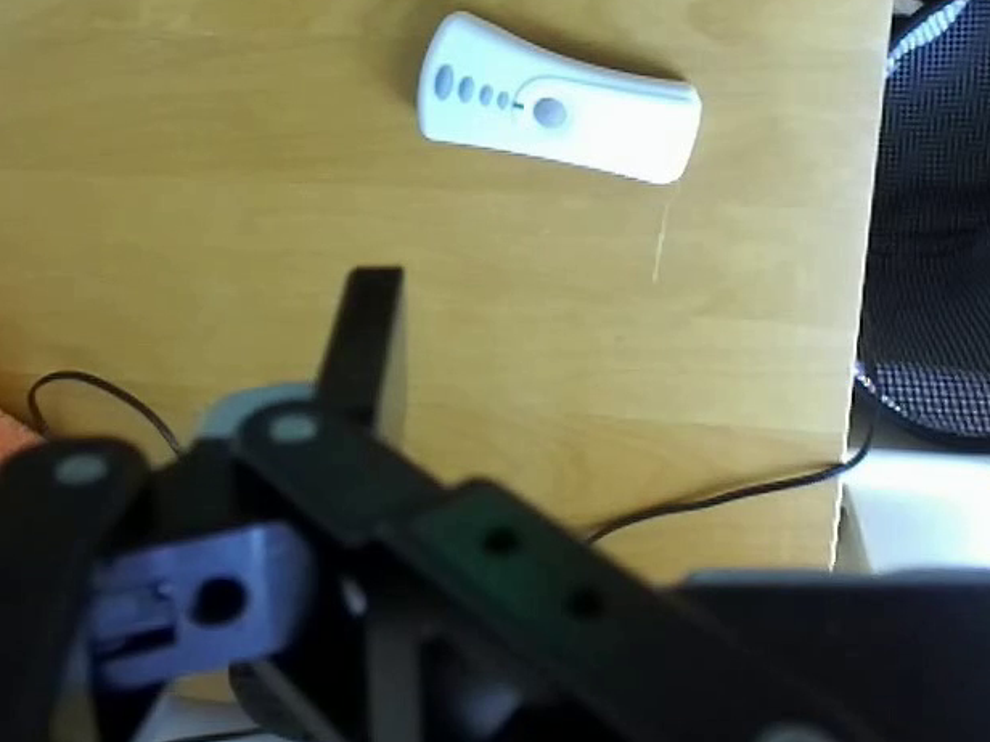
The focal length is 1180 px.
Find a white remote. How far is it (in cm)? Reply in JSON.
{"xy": [568, 106], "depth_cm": 54.0}
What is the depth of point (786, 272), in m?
0.591
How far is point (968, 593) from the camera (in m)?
0.097
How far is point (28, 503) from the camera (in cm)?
10.3
